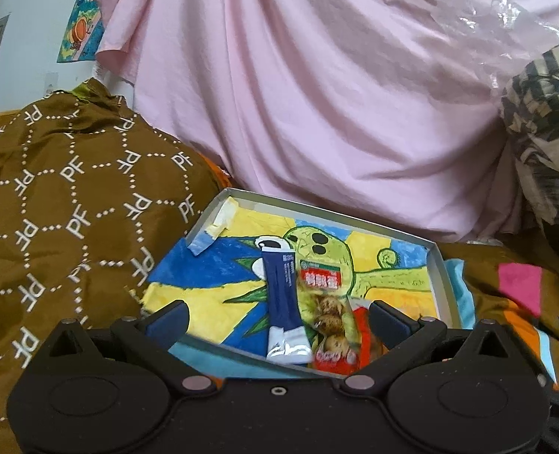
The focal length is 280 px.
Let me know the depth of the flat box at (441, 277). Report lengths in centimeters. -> Depth: 35.5 centimeters.
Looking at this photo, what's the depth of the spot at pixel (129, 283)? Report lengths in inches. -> About 9.5 inches from the camera.
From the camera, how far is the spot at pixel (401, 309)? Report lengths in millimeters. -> 327 millimeters.
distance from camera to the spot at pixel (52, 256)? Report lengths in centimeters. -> About 22.2 centimeters from the camera.
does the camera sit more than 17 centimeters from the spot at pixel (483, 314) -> yes
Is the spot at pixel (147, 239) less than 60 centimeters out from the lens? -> yes
